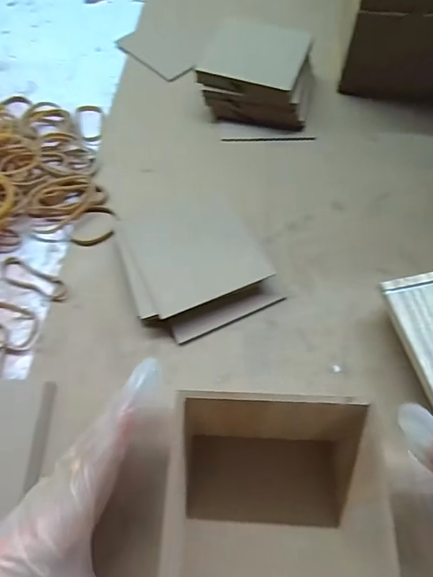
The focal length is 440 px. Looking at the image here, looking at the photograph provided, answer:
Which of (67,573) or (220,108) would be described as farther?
(220,108)

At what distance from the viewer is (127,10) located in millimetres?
610

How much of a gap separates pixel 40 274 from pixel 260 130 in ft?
0.94

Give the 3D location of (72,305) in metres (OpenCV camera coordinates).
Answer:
(-0.129, 0.015, 0.393)

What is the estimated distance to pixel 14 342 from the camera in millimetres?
377

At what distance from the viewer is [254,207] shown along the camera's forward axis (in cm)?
44.0

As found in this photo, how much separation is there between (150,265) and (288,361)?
0.15m

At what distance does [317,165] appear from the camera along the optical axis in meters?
0.47

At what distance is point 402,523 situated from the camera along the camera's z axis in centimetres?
31.1

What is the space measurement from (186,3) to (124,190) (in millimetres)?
349

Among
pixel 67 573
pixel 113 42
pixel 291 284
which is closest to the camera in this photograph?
pixel 67 573

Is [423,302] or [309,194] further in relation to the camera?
[309,194]

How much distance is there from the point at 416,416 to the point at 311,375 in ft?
0.31

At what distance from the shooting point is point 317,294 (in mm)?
401

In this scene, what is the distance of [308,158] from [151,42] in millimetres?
273

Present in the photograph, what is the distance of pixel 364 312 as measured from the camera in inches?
15.09

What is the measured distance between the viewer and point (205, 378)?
36.1 centimetres

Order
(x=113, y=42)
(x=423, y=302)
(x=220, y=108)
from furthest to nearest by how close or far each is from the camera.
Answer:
(x=113, y=42), (x=220, y=108), (x=423, y=302)

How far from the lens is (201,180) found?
18.27 inches

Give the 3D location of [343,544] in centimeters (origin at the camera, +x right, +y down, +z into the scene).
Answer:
(8.3, 16.7, 28.7)

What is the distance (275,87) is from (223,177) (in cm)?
10.7

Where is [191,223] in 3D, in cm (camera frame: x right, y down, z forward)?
(-2.5, -6.4, 43.0)

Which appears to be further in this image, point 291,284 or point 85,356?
point 291,284
